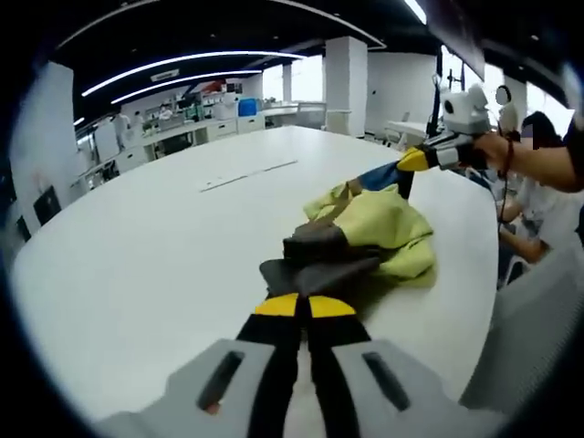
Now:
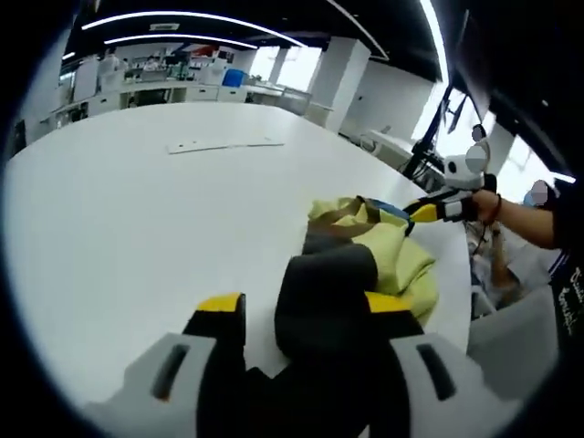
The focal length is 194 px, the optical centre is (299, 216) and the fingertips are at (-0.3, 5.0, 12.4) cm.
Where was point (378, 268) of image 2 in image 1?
[349, 238]
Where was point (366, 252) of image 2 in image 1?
[337, 229]
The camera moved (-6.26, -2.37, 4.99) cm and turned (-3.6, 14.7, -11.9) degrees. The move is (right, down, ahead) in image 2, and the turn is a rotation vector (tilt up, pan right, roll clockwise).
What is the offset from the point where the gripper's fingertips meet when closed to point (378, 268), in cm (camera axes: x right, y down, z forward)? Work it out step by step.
In image 1: (349, 238)
Lens distortion: small
Without the rotation = (349, 238) rotated by (3.6, -14.7, 11.9) degrees = (294, 230)
Disparity in x = 294 − 378 = -84 px
Pixels from centre = 294 − 299 = -5 px
Depth = (focal length × move right − pixels from centre × move ahead) / disparity = (194 × (-6.26) − (-5) × 4.99) / (-84) = (-1214.44 − (-24.95)) / (-84) = -1189.49 / (-84) = 14.2 cm
Right of the camera ≈ 6.3 cm
Down from the camera ≈ 4.2 cm
From the fingertips = (right, down, depth) − fingertips = (6.3, 4.2, 14.2) − (-0.3, 5.0, 12.4) = (6.6, -0.8, 1.8) cm
Between the fingers? no
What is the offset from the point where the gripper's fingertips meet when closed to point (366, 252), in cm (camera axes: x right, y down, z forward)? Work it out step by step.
In image 1: (337, 229)
Lens distortion: small
Without the rotation = (337, 229) rotated by (3.6, -14.7, 11.9) degrees = (285, 219)
Disparity in x = 285 − 366 = -81 px
Pixels from centre = 285 − 299 = -14 px
Depth = (focal length × move right − pixels from centre × move ahead) / disparity = (194 × (-6.26) − (-14) × 4.99) / (-81) = (-1214.44 − (-69.86)) / (-81) = -1144.58 / (-81) = 14.1 cm
Right of the camera ≈ 5.1 cm
Down from the camera ≈ 2.7 cm
From the fingertips = (right, down, depth) − fingertips = (5.1, 2.7, 14.1) − (-0.3, 5.0, 12.4) = (5.4, -2.3, 1.7) cm
Between the fingers? no
